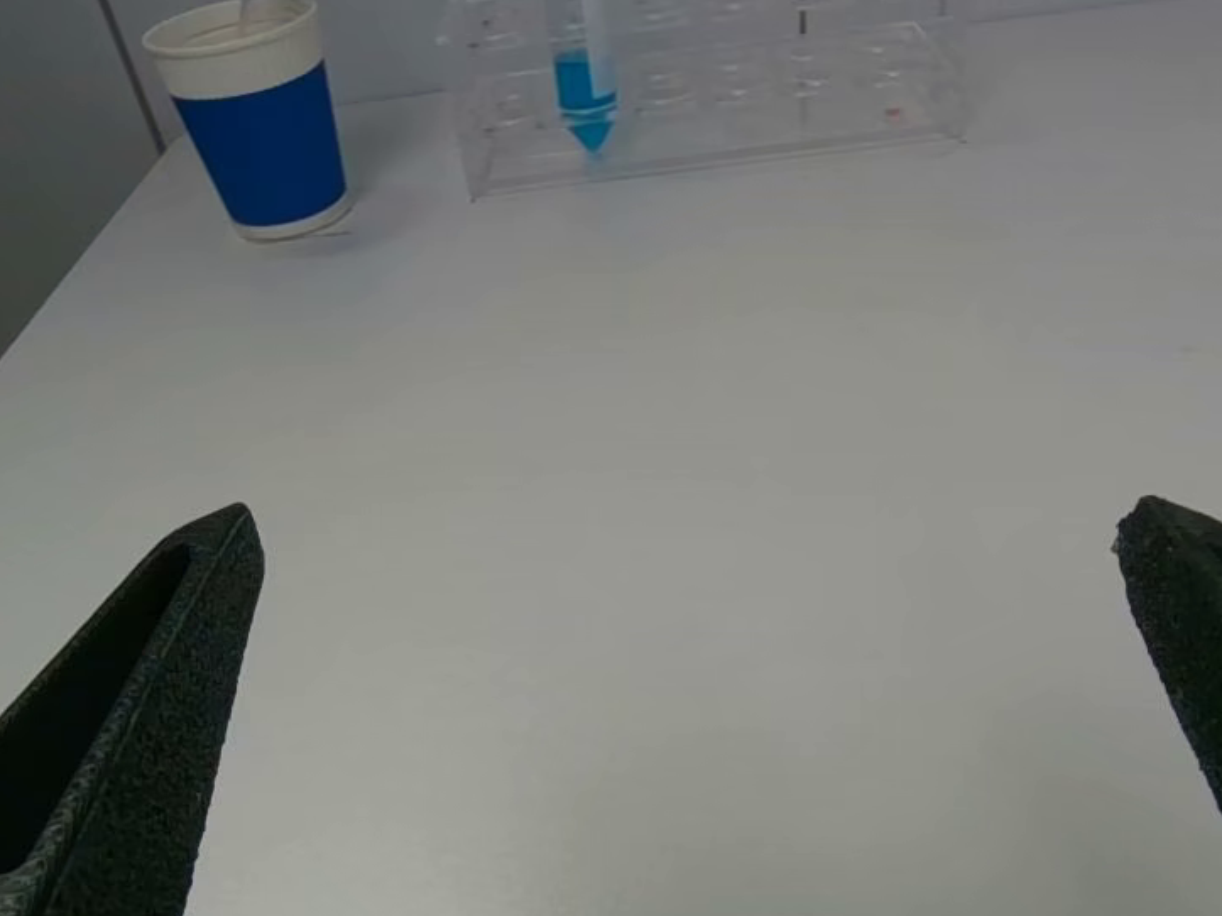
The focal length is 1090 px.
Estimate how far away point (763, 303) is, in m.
0.414
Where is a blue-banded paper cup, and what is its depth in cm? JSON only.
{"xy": [242, 73], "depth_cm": 46.0}
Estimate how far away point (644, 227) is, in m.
0.476
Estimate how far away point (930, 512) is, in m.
0.316
